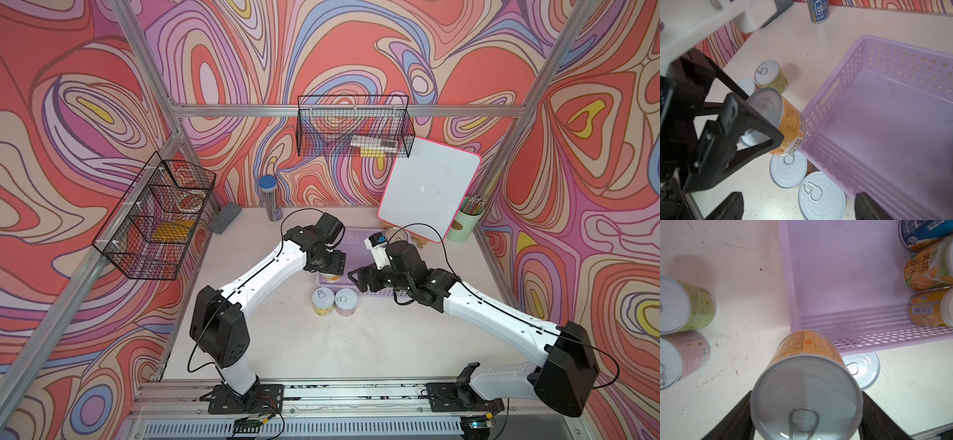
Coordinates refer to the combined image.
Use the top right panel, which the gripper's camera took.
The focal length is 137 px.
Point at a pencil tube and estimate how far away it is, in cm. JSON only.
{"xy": [820, 10], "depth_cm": 43.6}
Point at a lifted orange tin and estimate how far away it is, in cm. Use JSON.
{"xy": [790, 118], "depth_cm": 16.7}
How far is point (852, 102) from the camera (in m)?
0.328
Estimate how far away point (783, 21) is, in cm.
54.6
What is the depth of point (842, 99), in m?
0.339
